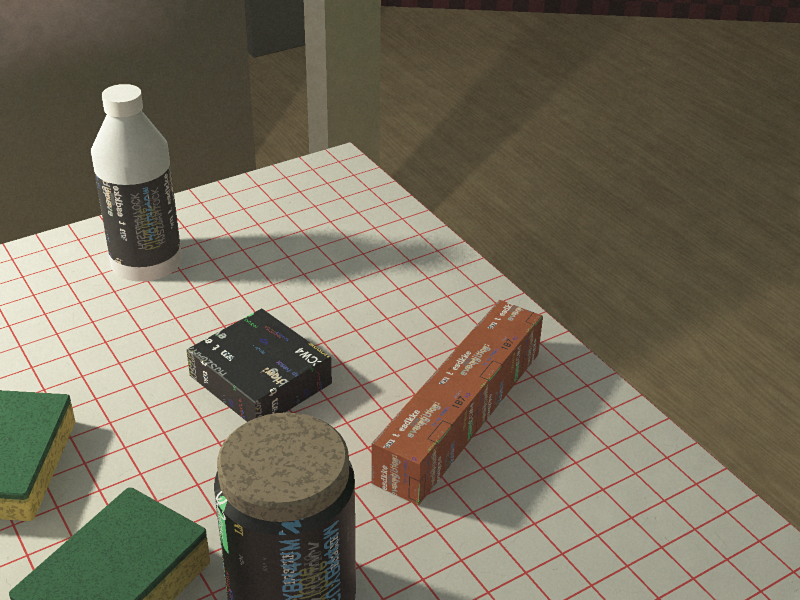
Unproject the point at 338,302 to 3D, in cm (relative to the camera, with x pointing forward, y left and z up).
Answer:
(93.5, 5.1, -0.2)

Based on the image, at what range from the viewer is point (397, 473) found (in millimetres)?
752

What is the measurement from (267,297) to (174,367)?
0.360 feet

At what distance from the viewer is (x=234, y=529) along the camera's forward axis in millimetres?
614

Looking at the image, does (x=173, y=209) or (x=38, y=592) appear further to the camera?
(x=173, y=209)

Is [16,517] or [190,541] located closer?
[190,541]

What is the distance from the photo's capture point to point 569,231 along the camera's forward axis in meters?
2.688

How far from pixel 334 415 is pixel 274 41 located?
273.1cm

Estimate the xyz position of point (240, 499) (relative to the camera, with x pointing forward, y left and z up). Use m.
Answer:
(0.600, 0.085, -0.106)

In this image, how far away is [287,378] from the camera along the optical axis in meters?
0.817

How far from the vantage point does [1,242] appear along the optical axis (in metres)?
1.291

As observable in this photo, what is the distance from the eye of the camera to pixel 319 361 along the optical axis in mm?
833

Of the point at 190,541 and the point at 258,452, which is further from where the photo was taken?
the point at 190,541

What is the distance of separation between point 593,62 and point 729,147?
1.908 ft

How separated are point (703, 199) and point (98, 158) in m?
2.168

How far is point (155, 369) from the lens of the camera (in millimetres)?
865

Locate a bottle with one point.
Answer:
[135, 189]

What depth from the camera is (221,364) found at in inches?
32.61
